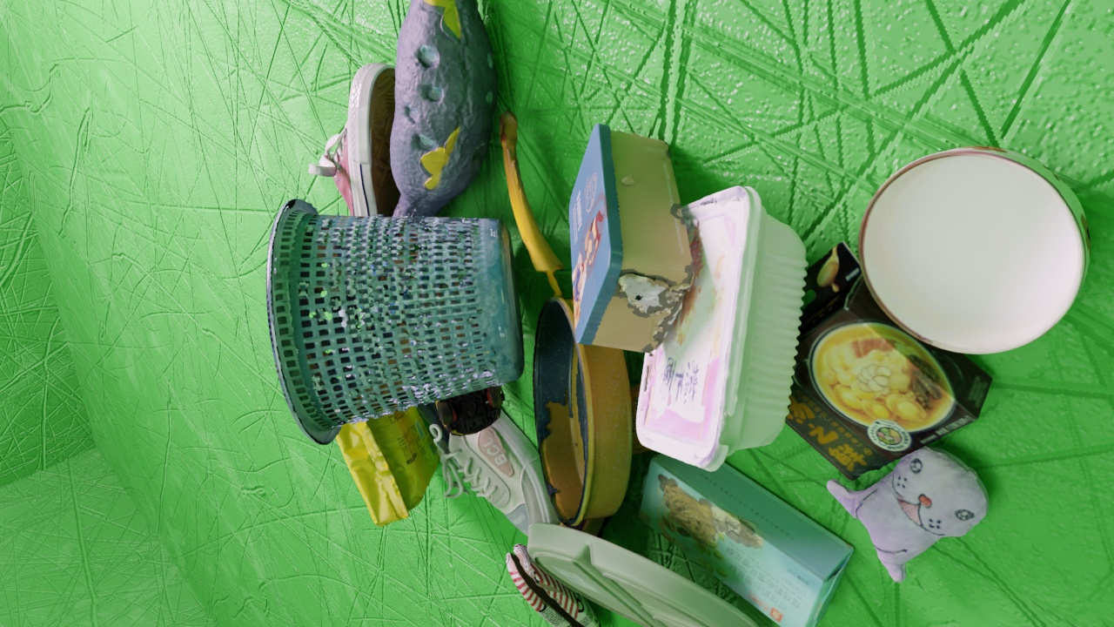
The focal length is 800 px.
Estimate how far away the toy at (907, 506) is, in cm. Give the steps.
Edge pixels: (875, 550), (978, 475)
Physical size ≈ 8.7 cm
Size in the image = √((978 − 875)² + (550 − 475)²) = 127 px
Depth = focal length × physical size ÷ size in the image = 800 × 8.7 ÷ 127 = 54.8 cm
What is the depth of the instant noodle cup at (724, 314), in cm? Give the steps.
Edge pixels: (745, 186), (706, 470)
Physical size ≈ 19.0 cm
Size in the image = √((745 − 706)² + (470 − 186)²) = 287 px
Depth = focal length × physical size ÷ size in the image = 800 × 19.0 ÷ 287 = 53.0 cm
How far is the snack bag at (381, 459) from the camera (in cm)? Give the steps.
Edge pixels: (361, 422), (403, 519)
Physical size ≈ 12.6 cm
Size in the image = √((403 − 361)² + (519 − 422)²) = 106 px
Depth = focal length × physical size ÷ size in the image = 800 × 12.6 ÷ 106 = 95.1 cm
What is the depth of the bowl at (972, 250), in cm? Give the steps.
Edge pixels: (858, 250), (1087, 250)
Physical size ≈ 12.8 cm
Size in the image = 1087 − 858 = 229 px
Depth = focal length × physical size ÷ size in the image = 800 × 12.8 ÷ 229 = 44.7 cm
